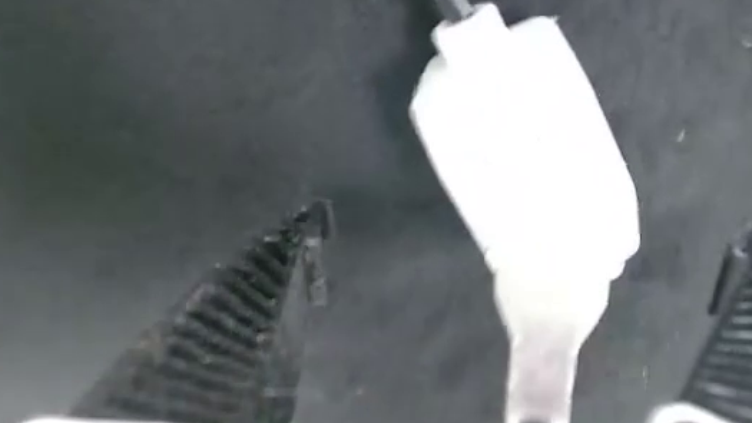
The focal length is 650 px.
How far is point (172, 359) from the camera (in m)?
0.09
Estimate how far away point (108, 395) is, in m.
0.08
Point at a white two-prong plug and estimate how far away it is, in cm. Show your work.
Position in the image: (526, 144)
Endpoints: (424, 146), (597, 99)
Apparent size = √((597 - 424)² + (146 - 99)²) = 179 px
Real size ≈ 3.5 cm
Distance from the camera = focal length × real size / apparent size = 650 × 3.5 / 179 = 12.7 cm
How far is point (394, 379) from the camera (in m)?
0.18
